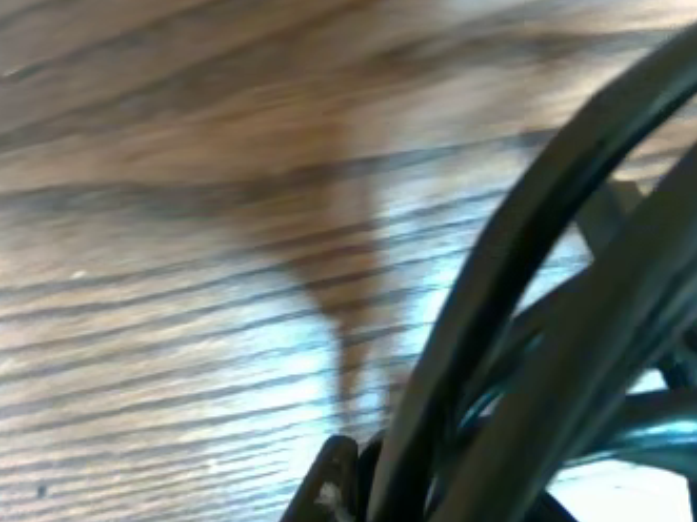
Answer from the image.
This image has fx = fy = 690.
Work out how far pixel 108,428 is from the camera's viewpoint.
I'd estimate 4.8in.
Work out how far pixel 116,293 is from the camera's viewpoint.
I'd estimate 4.2in.
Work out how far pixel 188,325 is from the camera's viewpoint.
I'd estimate 4.4in.
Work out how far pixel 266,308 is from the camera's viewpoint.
I'd estimate 4.3in.
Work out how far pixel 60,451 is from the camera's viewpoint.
I'd estimate 4.9in.
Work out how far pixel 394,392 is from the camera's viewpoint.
I'd estimate 4.6in.
